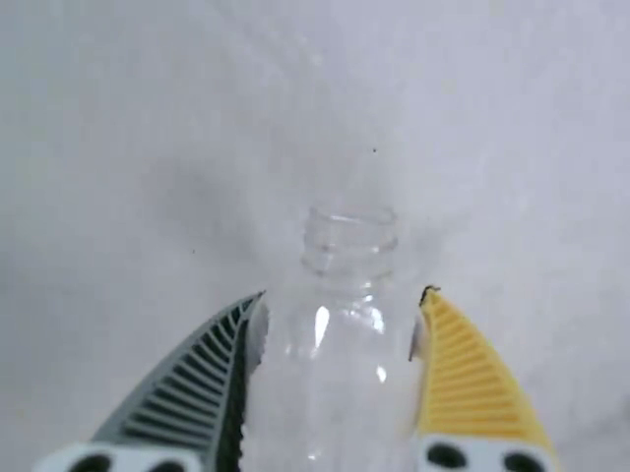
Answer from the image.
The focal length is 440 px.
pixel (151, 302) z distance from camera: 14 cm.
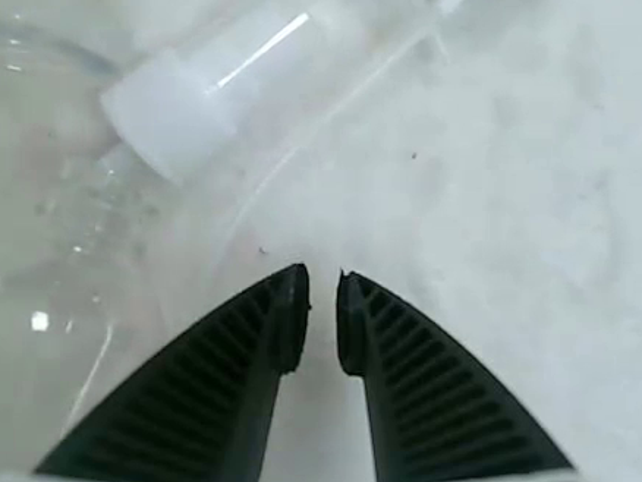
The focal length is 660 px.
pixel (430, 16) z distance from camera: 14 cm.
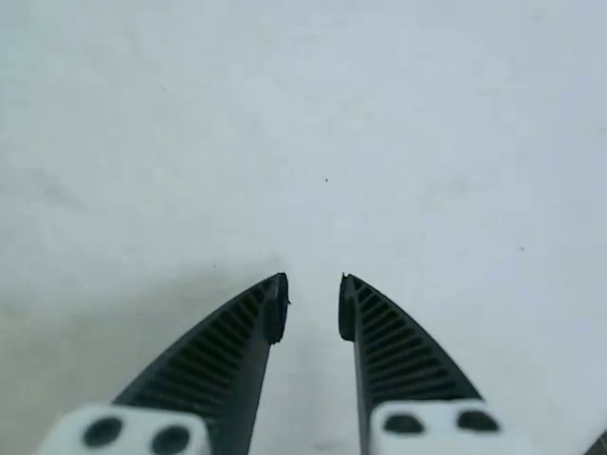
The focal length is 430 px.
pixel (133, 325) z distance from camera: 14 cm.
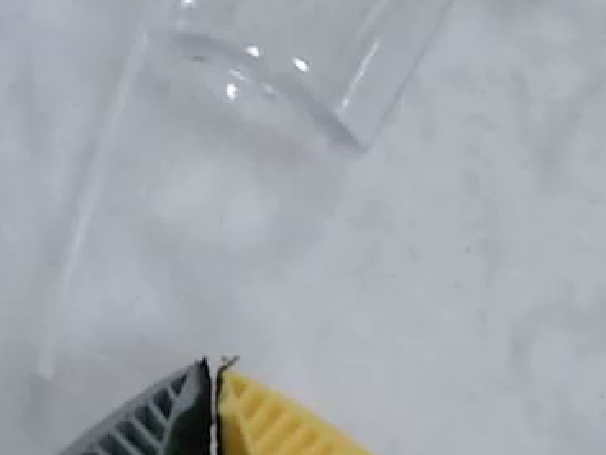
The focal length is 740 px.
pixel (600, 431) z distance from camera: 14 cm.
